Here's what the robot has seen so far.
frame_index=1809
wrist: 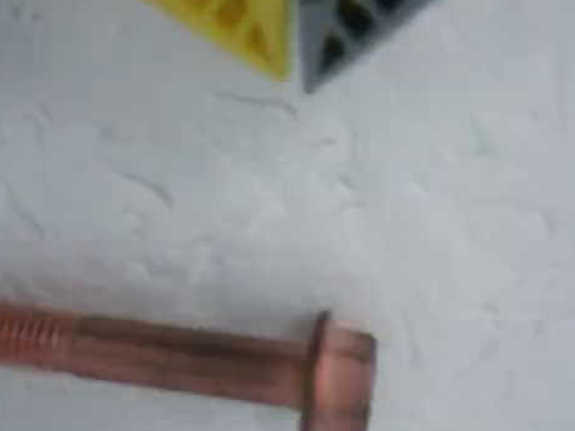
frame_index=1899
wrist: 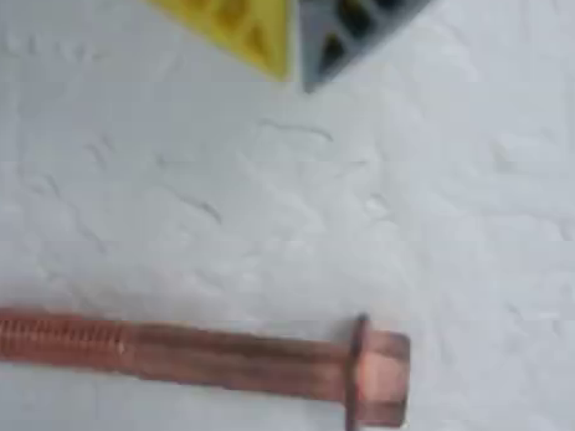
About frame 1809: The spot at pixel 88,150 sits 0.155 metres from the camera.
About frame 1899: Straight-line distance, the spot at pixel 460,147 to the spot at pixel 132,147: 0.098 metres.
